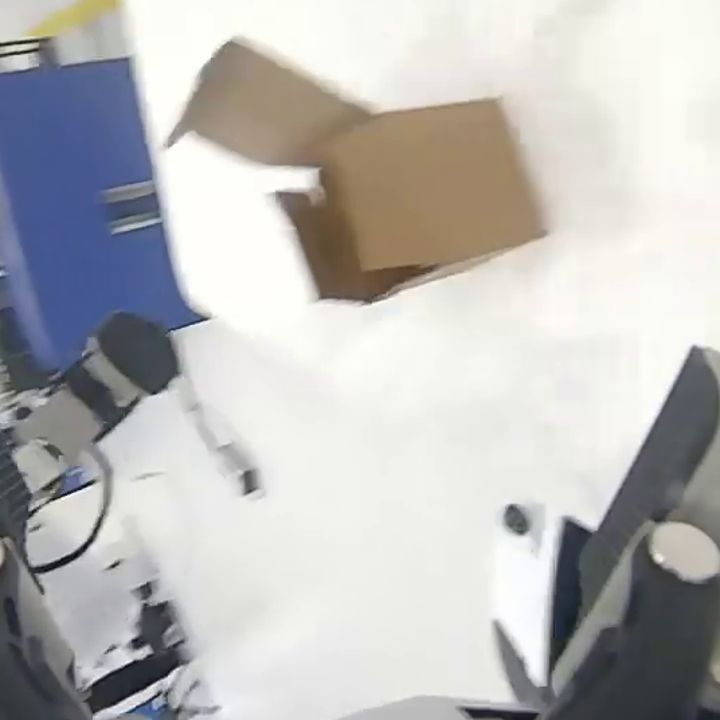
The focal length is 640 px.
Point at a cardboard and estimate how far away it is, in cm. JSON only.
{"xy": [415, 195], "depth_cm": 32.4}
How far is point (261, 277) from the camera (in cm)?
65.3
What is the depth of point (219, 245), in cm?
71.4
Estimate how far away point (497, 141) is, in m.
0.346
